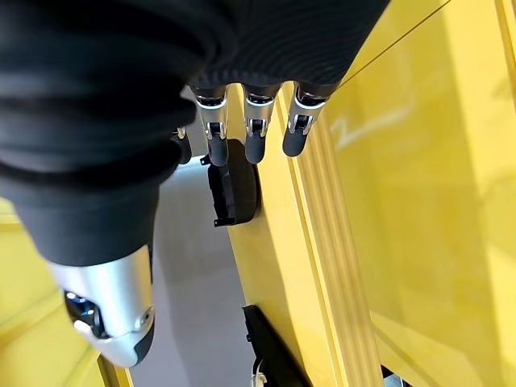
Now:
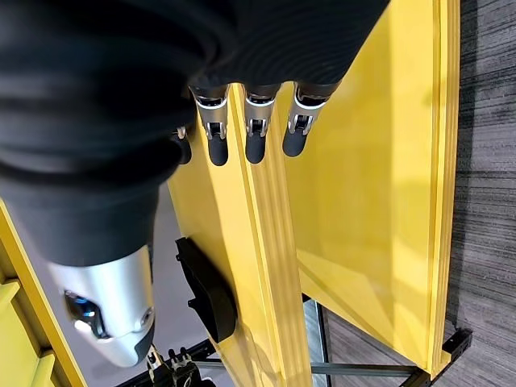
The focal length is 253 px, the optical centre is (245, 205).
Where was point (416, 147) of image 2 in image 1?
[511, 205]
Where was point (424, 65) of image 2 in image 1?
[507, 119]
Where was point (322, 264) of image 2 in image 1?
[404, 332]
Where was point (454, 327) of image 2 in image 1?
out of view
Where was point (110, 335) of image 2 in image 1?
on the gripper
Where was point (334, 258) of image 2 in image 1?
[420, 327]
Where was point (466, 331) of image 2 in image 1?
out of view
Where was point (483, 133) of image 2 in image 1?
out of view
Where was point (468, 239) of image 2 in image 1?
out of view
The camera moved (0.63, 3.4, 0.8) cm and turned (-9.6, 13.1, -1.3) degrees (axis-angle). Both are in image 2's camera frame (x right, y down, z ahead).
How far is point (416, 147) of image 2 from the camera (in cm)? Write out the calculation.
Match in image 1: (511, 205)
Lens distortion: small
Corrected for the turn = (511, 205) rotated by (9.6, -13.1, 1.3) degrees = (414, 170)
Parallax in y = 170 - 147 = 23 px
Pixels from centre = 170 - 205 = -35 px
Depth = (focal length * move down - pixels from centre * move ahead) / parallax = (253 * 3.4 - (-35) * 0.8) / 23 = (860.2 - (-28)) / 23 = 888.2 / 23 = 38.6 cm
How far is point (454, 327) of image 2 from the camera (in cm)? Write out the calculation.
Match in image 1: out of view, so can't triangulate
Depth by eye ~ 59.5 cm
